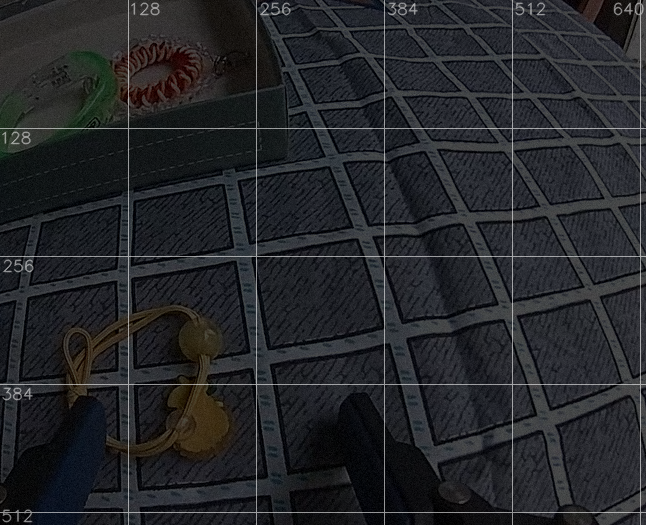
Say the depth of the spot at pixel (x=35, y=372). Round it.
About 5 inches.
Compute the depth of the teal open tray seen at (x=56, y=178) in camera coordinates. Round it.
About 6 inches.
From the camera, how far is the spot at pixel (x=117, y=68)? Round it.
About 8 inches.
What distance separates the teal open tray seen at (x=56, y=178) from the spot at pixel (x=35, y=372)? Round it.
About 3 inches.
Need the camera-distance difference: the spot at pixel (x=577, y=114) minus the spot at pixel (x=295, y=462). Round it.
About 4 inches.
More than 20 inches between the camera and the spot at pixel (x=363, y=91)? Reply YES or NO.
NO.
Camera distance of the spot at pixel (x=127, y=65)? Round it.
About 8 inches.
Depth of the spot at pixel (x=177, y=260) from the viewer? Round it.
About 6 inches.
